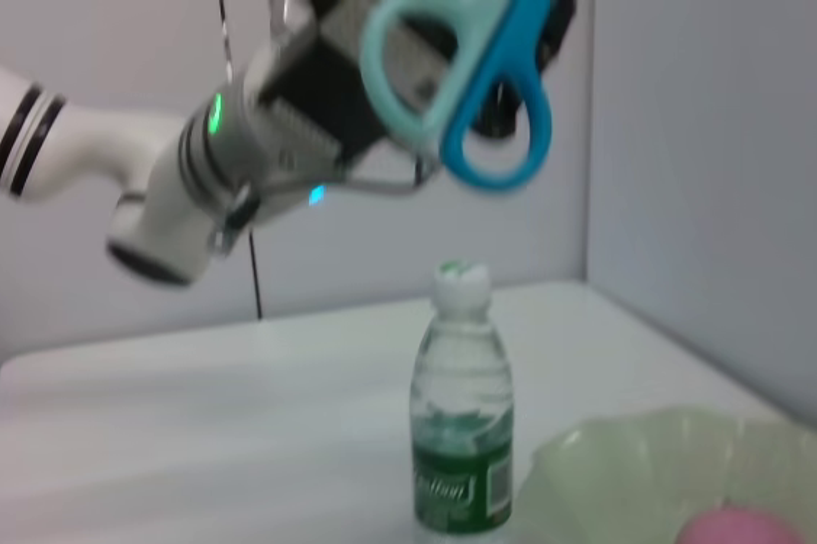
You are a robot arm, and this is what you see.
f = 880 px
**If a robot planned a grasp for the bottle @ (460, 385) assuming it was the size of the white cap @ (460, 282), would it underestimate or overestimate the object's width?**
underestimate

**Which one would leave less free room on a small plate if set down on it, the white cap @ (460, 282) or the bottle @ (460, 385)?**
the bottle

